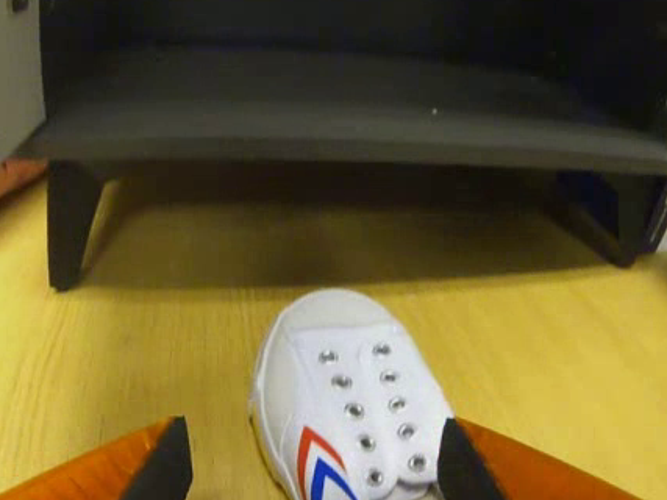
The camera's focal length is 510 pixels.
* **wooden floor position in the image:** 69,355
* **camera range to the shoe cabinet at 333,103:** 31.4 cm
